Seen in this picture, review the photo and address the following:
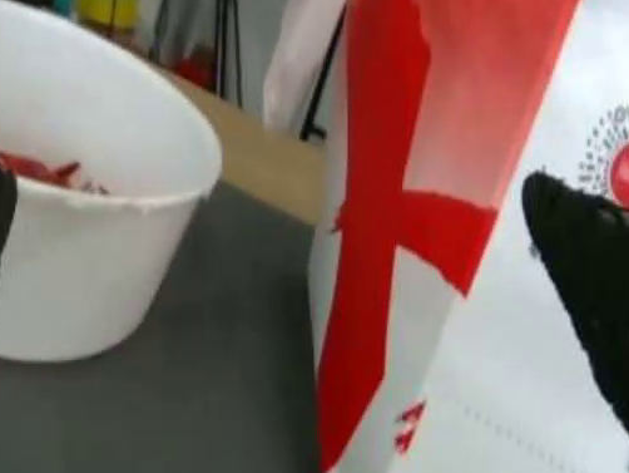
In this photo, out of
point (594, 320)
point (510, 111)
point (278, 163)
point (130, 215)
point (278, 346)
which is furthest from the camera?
point (278, 163)

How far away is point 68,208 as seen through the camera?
0.916ft

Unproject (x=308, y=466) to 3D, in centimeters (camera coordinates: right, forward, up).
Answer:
(-0.5, 37.6, -10.3)

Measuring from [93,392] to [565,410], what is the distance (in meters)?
0.236

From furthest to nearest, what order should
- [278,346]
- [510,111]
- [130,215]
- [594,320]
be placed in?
[278,346], [130,215], [510,111], [594,320]

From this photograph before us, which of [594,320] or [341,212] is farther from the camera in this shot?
[341,212]

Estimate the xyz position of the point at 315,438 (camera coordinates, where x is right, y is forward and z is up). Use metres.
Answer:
(-0.001, 0.398, -0.096)

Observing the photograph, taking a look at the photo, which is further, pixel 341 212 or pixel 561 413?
pixel 341 212

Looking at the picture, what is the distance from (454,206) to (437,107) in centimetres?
3.5

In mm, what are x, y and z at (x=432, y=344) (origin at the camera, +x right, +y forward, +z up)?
(51, 282, -35)

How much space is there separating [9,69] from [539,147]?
36.9cm

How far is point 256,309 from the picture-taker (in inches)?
18.71

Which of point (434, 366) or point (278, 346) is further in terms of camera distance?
point (278, 346)

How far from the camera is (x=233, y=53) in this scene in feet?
9.538

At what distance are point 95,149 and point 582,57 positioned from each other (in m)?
0.337

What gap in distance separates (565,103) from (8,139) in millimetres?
382

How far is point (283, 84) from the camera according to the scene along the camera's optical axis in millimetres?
341

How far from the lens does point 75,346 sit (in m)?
0.333

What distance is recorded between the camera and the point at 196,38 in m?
2.926

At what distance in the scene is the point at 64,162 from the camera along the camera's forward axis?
1.490 feet

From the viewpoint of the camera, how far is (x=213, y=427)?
14.16 inches

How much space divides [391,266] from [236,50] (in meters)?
2.716

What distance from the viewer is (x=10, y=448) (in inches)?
10.94
